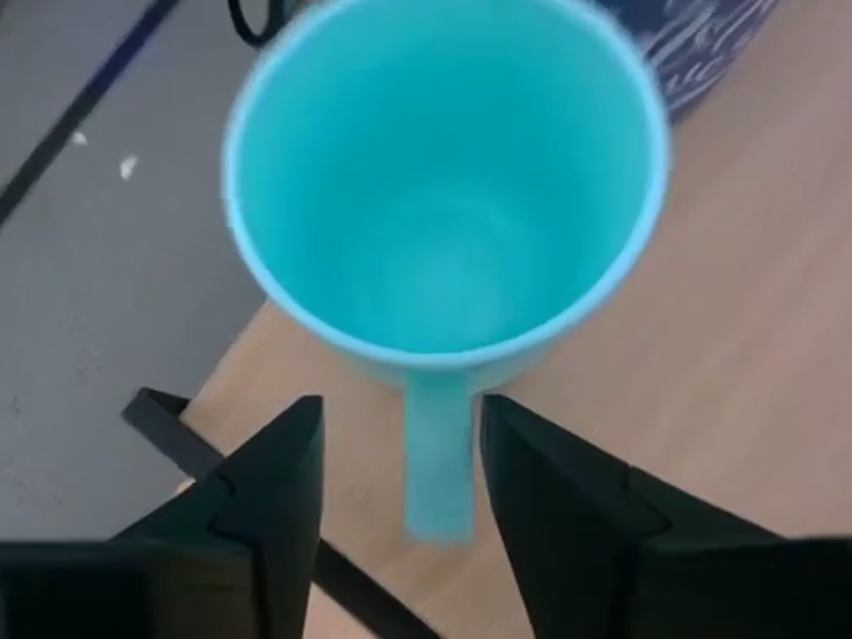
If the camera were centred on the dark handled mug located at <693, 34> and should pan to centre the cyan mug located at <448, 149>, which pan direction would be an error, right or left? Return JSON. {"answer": "right"}
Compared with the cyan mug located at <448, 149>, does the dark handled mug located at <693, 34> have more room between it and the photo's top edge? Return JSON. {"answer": "no"}
